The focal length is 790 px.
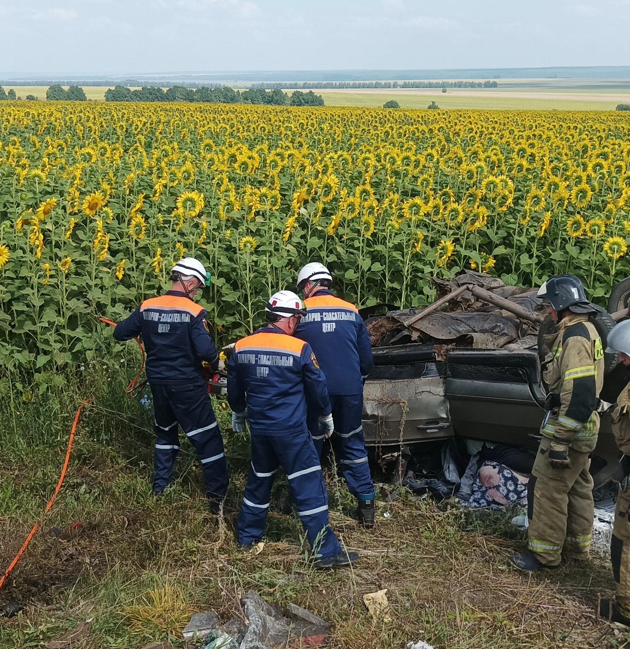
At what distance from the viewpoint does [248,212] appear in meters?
10.2

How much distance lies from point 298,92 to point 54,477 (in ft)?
206

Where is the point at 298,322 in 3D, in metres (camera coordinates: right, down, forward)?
(-0.13, -0.02, 6.03)

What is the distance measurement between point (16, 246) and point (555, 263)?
6.76m

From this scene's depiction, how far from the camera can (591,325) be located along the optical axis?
17.4ft

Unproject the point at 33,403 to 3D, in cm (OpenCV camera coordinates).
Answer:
(-283, 80, 794)

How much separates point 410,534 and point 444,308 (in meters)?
2.61

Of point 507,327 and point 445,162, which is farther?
point 445,162

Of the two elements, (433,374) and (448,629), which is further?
(433,374)

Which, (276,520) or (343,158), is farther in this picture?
(343,158)

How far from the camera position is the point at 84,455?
23.9ft

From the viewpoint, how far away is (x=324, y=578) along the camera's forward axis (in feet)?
17.8

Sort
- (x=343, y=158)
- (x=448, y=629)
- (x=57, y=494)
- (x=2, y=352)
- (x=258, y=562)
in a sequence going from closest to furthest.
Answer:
(x=448, y=629)
(x=258, y=562)
(x=57, y=494)
(x=2, y=352)
(x=343, y=158)

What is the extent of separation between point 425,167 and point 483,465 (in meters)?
9.26

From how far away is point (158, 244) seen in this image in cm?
951

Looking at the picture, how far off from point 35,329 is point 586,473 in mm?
5598

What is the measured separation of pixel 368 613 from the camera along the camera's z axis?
4.96m

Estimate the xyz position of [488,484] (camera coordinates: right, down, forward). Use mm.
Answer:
(1404, 1291, 6363)

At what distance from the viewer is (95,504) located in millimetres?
6445

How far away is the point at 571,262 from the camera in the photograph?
10.5 m

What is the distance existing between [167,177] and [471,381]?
6738 millimetres

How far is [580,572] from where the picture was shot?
5543mm

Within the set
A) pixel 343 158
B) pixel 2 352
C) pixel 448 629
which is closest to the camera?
pixel 448 629
